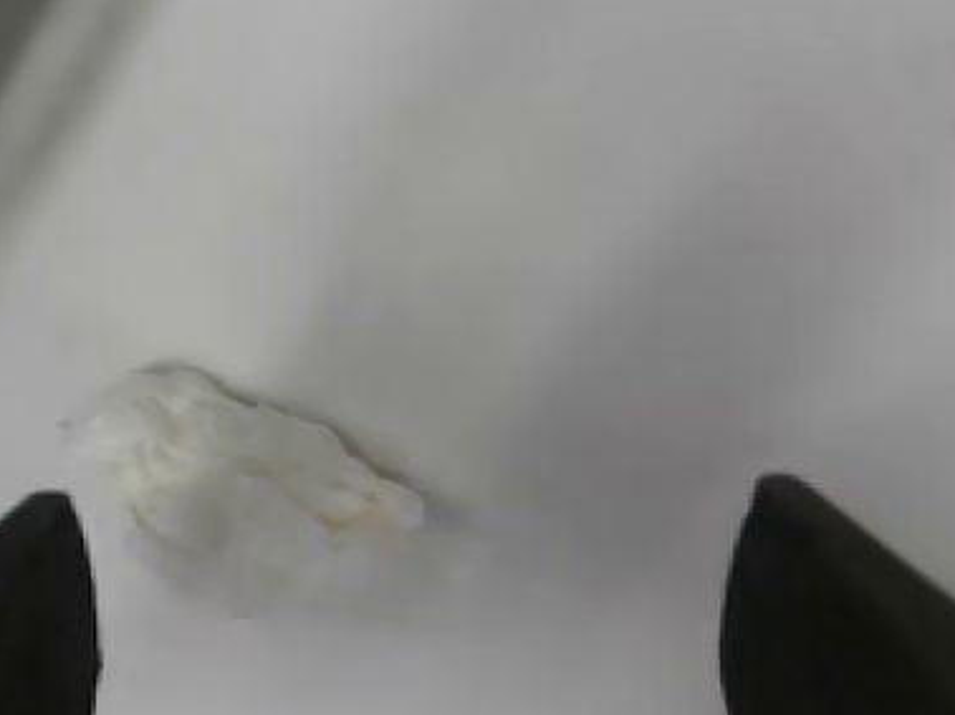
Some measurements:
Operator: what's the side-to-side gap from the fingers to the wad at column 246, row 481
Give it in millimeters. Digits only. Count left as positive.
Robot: +28
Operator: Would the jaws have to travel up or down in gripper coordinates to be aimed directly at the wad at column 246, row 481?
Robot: down
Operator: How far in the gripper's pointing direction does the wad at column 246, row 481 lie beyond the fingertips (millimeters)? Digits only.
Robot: 89
